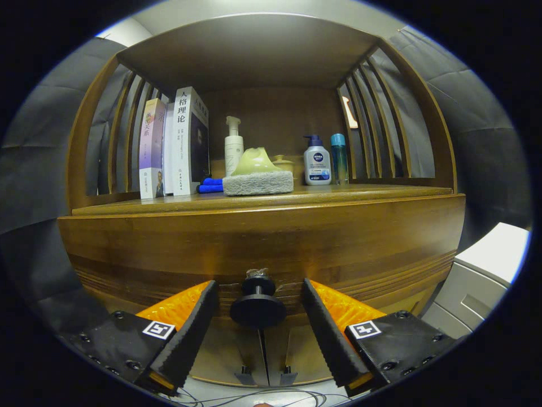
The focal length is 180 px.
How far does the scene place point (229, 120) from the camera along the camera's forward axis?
37.3cm

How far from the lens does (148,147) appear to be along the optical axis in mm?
269

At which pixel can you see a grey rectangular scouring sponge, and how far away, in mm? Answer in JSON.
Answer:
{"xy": [257, 182], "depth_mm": 165}

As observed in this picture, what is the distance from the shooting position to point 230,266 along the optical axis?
0.478ft

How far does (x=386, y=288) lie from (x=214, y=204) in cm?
20.9

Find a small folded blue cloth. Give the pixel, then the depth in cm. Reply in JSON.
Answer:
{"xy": [210, 187], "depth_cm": 31.5}

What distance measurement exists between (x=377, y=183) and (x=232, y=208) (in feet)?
1.098

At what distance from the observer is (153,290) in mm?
145

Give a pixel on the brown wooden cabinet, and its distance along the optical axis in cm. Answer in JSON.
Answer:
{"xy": [259, 243], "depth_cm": 14.5}

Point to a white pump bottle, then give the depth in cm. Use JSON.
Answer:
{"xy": [234, 145], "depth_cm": 37.8}

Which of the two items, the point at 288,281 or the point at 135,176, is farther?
the point at 135,176

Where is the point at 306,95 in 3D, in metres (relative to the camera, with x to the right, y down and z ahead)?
(0.113, -0.380, 0.470)

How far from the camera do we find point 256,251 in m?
0.145

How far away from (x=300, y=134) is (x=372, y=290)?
463 mm

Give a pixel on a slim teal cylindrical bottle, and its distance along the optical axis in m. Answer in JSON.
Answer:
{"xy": [339, 157], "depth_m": 0.406}

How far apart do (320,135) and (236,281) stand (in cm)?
48.5

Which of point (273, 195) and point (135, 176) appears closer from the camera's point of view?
point (273, 195)

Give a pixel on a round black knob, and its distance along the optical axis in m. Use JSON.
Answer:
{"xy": [258, 302], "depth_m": 0.112}

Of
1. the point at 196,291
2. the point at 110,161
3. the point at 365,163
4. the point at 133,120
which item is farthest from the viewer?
the point at 365,163

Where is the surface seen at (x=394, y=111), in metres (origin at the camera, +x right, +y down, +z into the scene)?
(0.230, -0.198, 0.240)

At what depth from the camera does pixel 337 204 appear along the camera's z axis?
0.477 feet

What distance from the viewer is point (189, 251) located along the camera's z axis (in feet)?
0.471

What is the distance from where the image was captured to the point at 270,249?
146mm
